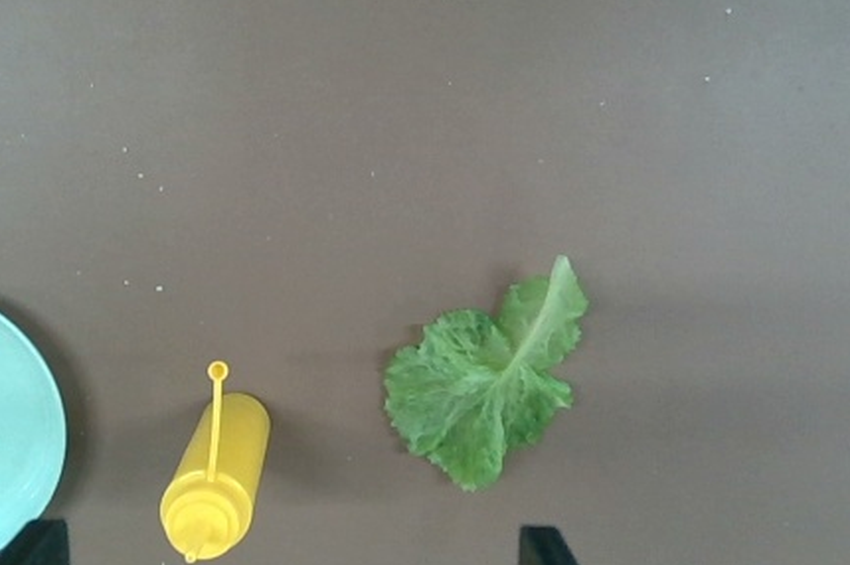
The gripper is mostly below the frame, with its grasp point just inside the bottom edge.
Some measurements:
Input: Please say if the lettuce leaf is on the left or right of the tool.
A: right
B: left
Output: A
Input: How far should the hand move laterally to line up with the yellow squeeze bottle?
A: left: 0.059 metres
B: right: 0.059 metres
Output: A
Input: Tell me the along-axis distance from the gripper's tips to the yellow squeeze bottle.
A: 0.087 metres
B: 0.137 metres
C: 0.215 metres
Output: C
